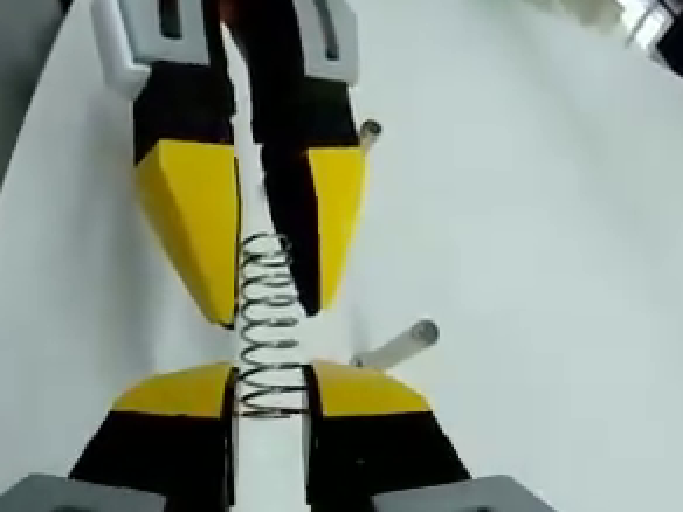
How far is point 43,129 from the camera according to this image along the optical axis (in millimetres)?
229

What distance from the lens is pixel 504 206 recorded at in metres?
0.348

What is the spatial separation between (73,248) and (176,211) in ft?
0.421

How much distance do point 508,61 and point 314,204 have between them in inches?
16.62

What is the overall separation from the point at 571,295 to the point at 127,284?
0.290 metres

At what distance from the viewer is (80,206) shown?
22.1 centimetres

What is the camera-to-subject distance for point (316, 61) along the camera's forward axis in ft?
0.462

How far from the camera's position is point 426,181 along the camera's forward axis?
32.7 cm

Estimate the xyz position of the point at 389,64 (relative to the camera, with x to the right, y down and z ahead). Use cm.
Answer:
(4.2, -15.3, 38.1)

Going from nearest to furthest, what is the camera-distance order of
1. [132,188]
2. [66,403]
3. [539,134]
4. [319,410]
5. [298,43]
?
[319,410]
[298,43]
[66,403]
[132,188]
[539,134]

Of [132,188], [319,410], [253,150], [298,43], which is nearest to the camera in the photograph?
[319,410]

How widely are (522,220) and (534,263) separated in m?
0.035

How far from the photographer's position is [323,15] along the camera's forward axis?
0.144 metres

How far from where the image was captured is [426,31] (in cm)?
43.5

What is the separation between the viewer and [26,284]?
19.2cm

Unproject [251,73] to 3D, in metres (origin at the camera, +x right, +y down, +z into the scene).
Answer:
(-0.029, -0.059, 0.151)

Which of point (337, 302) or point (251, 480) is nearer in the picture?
point (251, 480)

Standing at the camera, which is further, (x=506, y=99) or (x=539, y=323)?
(x=506, y=99)

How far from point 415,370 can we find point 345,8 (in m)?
0.181

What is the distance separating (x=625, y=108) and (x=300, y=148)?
0.587 m

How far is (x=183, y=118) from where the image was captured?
0.116 meters

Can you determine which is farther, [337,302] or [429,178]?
[429,178]

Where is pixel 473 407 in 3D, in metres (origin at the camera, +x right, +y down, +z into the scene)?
(0.074, 0.085, 0.258)
